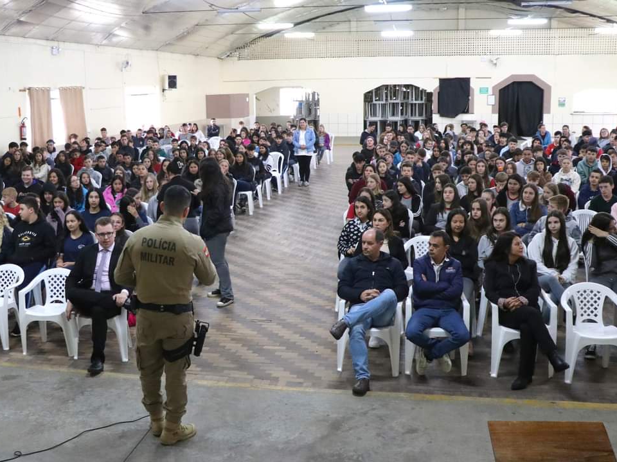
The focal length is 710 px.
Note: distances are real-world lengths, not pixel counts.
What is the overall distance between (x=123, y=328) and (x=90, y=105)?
33.3ft

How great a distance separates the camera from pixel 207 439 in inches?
155

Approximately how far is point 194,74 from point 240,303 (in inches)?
583

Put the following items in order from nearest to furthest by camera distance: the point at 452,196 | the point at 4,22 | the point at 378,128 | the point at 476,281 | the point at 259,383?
1. the point at 259,383
2. the point at 476,281
3. the point at 452,196
4. the point at 4,22
5. the point at 378,128

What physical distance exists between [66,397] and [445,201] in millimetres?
3897

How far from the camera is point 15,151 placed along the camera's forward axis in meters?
10.5

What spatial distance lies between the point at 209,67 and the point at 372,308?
17793 millimetres

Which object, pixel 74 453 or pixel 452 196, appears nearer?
pixel 74 453

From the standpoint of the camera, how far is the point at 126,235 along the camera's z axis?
5776mm

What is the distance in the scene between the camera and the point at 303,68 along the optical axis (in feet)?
70.6

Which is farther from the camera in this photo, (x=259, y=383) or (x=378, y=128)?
(x=378, y=128)

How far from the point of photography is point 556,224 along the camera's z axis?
5.51 metres

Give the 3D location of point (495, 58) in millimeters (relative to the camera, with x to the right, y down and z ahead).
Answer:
(5368, -4963, 20424)

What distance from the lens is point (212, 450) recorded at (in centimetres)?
383

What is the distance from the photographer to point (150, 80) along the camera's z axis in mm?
17274

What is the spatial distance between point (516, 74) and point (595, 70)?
212cm

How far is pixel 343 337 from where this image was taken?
4.85m

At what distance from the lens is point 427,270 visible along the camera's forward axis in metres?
4.97

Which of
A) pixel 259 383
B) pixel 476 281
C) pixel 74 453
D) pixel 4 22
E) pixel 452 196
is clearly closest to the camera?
pixel 74 453

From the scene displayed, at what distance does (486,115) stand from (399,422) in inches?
706

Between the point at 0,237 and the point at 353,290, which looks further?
the point at 0,237

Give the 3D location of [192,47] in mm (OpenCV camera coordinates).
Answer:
(-3111, -4938, 18925)

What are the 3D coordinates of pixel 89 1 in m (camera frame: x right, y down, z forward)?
(-3.50, -3.66, 11.23)
